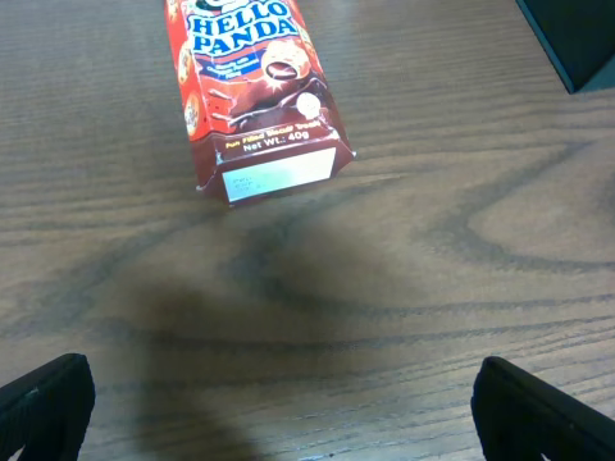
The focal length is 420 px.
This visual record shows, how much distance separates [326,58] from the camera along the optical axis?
26.1cm

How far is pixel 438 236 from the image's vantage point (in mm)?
224

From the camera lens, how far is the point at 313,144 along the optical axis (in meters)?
0.191

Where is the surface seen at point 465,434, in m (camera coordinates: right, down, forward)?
(0.071, 0.092, 0.191)

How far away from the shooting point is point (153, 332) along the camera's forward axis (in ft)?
0.632

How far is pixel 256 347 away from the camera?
0.640ft

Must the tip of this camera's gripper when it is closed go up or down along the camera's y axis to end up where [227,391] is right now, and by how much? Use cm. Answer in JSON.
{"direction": "down", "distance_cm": 4.0}

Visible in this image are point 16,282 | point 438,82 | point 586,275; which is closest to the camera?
point 16,282

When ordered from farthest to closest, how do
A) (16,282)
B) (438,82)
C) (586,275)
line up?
(438,82)
(586,275)
(16,282)

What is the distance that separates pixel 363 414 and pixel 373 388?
1.2 cm

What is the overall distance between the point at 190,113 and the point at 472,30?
198mm

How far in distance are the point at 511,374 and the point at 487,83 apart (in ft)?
0.752

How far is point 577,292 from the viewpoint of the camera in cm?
22.0

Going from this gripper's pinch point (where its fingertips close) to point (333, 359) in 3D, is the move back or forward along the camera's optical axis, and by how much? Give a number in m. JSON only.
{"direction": "forward", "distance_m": 0.102}

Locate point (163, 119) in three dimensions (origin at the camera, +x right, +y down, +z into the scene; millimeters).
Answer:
(-84, -64, 235)

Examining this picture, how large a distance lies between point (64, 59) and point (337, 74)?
6.64 inches

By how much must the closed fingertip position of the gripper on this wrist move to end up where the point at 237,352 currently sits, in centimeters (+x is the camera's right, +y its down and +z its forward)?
(-2.5, 2.4, 9.9)

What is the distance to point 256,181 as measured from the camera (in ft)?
0.668

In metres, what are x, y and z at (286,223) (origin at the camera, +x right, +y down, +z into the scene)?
(-0.012, -0.004, 0.219)

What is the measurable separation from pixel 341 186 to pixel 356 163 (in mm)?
17

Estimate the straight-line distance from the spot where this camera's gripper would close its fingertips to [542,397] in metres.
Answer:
0.053

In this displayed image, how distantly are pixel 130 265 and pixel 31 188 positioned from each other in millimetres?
72

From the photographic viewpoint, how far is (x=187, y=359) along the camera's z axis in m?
0.190

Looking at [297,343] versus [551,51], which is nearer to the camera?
[297,343]

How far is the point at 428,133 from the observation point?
24.7 cm

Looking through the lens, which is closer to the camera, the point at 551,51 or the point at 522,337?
the point at 522,337

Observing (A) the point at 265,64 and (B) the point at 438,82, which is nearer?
(A) the point at 265,64
